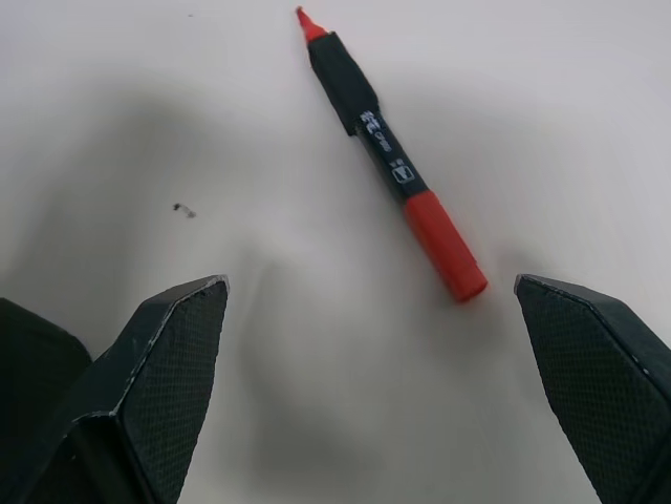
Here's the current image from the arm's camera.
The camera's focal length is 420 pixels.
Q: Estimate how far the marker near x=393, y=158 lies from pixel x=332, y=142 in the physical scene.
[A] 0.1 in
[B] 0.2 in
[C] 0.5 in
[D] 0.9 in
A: D
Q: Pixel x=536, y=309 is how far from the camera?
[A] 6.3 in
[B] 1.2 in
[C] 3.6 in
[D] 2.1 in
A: C
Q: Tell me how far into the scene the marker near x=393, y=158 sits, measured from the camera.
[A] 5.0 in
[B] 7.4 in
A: A
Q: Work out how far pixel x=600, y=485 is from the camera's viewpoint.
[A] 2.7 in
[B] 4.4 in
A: A
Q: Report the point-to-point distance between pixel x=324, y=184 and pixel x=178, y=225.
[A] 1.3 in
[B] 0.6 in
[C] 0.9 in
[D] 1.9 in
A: D
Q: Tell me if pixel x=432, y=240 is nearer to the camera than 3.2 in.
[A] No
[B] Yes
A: A
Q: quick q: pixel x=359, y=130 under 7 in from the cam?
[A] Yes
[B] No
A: A
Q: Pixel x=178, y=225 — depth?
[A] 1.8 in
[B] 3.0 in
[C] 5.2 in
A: C
